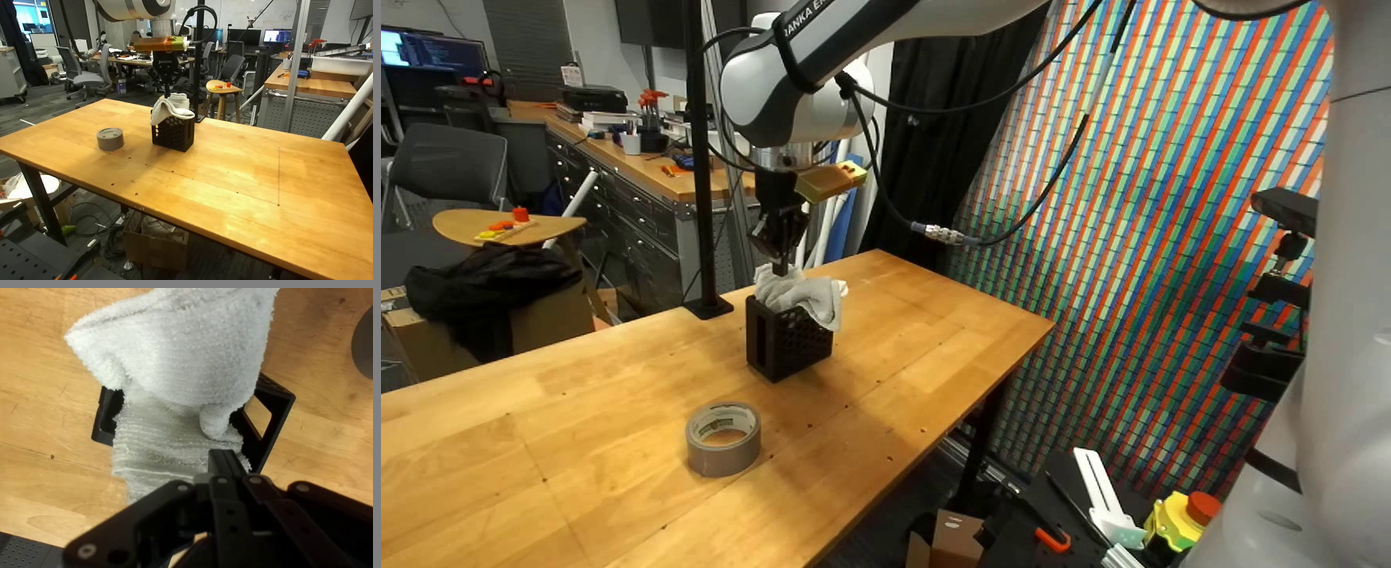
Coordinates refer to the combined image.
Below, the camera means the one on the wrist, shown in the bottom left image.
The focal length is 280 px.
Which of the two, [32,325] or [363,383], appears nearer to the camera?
[32,325]

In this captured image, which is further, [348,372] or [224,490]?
[348,372]

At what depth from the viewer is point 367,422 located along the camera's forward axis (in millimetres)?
351

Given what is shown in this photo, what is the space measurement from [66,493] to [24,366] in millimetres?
177

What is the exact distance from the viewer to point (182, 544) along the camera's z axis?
115mm

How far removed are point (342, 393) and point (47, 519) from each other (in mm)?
424

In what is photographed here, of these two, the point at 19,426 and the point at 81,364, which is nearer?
the point at 81,364

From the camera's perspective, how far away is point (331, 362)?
0.33 m

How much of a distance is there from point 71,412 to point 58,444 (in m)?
0.05

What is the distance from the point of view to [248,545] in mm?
79

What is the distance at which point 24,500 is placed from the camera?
39.5cm

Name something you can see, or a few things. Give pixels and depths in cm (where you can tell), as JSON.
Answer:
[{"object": "boxy black perforated basket", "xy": [274, 429], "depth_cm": 21.0}, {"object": "wrinkled off-white cloth", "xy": [189, 362]}]

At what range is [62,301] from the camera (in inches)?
11.95

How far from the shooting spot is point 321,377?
1.091 ft

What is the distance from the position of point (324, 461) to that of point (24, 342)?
389mm

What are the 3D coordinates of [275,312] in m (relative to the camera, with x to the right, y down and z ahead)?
(0.094, -0.123, 0.308)

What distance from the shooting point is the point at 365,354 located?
299 millimetres

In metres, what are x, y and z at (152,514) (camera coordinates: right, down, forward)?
(-0.012, 0.030, 0.098)
